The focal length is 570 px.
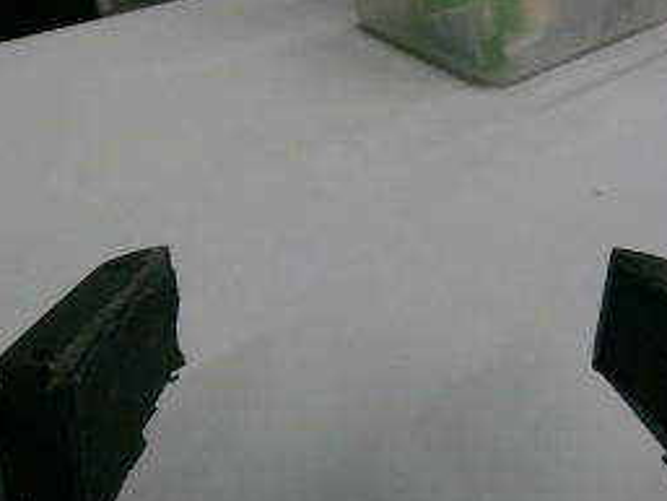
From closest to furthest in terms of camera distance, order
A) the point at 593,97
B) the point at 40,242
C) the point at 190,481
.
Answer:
the point at 190,481 → the point at 40,242 → the point at 593,97

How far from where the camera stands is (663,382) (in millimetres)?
82

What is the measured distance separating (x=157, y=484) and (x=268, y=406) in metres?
0.036

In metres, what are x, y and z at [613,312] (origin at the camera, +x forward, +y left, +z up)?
(0.092, -0.046, -0.010)

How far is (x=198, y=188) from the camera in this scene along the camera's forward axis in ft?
0.796

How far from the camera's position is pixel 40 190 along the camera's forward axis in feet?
0.802

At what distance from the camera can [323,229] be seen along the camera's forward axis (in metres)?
0.221

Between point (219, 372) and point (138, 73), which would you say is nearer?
point (219, 372)

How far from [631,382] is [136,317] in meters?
0.076

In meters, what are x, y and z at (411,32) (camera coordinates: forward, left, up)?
(0.314, -0.044, 0.122)

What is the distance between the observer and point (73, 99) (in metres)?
0.302

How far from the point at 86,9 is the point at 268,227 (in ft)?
5.231

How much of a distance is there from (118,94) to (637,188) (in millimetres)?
262

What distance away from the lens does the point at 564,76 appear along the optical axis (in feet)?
1.014

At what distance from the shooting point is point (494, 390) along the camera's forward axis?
167 mm

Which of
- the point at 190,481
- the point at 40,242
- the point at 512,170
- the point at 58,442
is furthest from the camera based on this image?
the point at 512,170

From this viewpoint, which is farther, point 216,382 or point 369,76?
point 369,76

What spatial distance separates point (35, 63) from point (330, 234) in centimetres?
23.8

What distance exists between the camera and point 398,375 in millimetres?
172

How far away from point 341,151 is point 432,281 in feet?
0.288

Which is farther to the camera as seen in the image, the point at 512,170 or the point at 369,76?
the point at 369,76

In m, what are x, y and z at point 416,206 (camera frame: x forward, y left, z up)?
(0.231, -0.034, 0.018)

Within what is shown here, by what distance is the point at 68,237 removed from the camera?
0.222m
